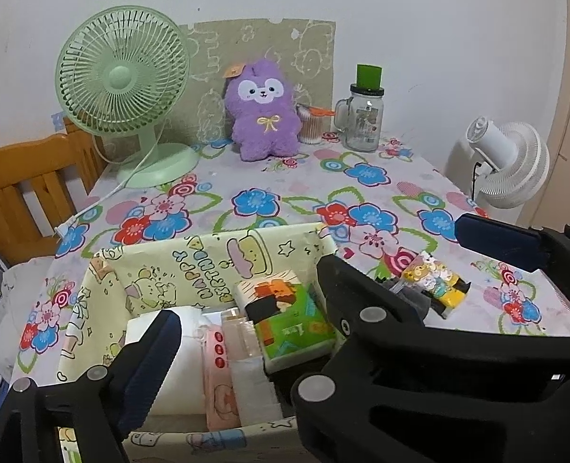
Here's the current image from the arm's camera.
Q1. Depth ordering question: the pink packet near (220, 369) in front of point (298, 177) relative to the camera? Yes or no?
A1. yes

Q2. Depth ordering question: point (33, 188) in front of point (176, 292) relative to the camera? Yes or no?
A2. no

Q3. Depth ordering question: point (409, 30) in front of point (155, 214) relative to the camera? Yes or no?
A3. no

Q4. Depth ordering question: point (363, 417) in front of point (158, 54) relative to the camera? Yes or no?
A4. yes

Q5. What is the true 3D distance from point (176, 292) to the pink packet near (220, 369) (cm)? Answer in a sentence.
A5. They're about 8.3 cm apart.

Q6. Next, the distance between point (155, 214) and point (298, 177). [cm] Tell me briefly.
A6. 25.2 cm

